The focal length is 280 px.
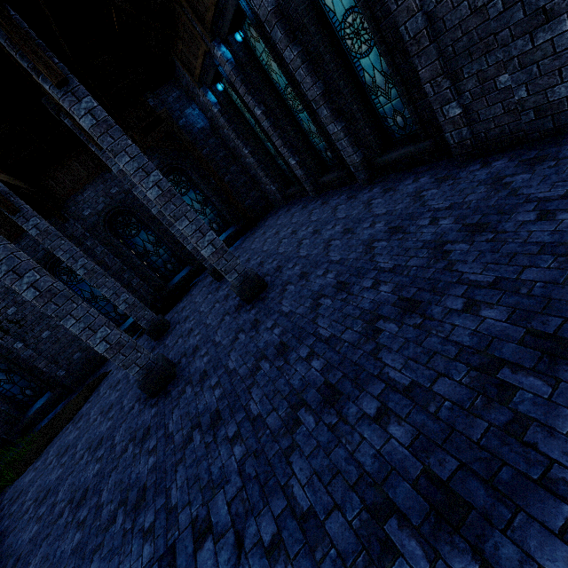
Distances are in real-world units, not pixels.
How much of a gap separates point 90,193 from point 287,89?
912 cm

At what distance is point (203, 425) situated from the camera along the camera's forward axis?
14.9 feet

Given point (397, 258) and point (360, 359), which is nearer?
point (360, 359)

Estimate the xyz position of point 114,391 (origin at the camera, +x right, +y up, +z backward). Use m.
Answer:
(-5.28, -3.37, -8.88)

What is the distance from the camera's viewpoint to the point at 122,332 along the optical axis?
6418 millimetres

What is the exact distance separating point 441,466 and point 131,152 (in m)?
6.86

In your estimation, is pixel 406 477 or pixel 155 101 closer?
pixel 406 477

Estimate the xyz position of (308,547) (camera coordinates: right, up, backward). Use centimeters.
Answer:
(20, -217, -235)

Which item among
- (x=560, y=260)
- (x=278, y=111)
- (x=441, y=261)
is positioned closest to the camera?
(x=560, y=260)

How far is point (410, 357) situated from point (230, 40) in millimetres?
9797

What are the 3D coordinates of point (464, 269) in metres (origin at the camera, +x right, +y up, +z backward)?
(2.22, 0.18, -3.49)

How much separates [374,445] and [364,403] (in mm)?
456

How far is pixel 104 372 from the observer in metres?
11.8

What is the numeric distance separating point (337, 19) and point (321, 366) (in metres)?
6.92

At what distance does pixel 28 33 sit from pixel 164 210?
11.5 ft

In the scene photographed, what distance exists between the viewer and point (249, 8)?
7.00m

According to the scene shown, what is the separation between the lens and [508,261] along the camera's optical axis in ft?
10.4

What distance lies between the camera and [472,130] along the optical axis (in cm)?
510

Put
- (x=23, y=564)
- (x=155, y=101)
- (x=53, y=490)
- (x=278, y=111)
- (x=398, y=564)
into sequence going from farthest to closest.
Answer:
(x=155, y=101)
(x=278, y=111)
(x=53, y=490)
(x=23, y=564)
(x=398, y=564)

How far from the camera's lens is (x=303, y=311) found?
5195mm

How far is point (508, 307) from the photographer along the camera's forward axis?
109 inches

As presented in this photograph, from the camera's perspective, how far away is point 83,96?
17.3 feet

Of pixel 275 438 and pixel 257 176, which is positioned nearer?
pixel 275 438
